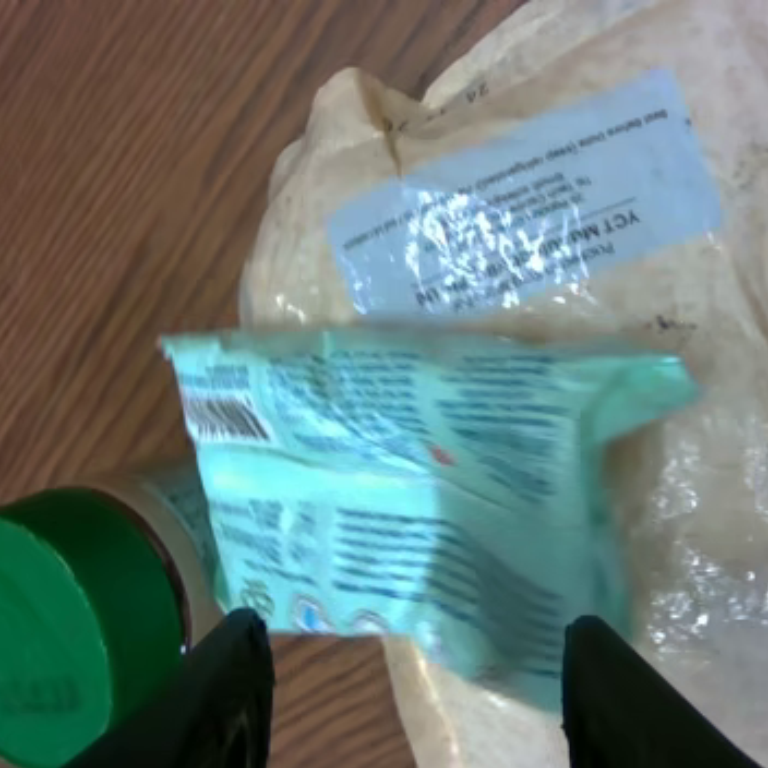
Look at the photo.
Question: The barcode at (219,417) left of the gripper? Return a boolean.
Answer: True

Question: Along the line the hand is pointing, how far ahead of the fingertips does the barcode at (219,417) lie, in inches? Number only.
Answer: 2.8

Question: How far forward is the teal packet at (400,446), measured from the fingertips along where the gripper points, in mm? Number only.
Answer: 52

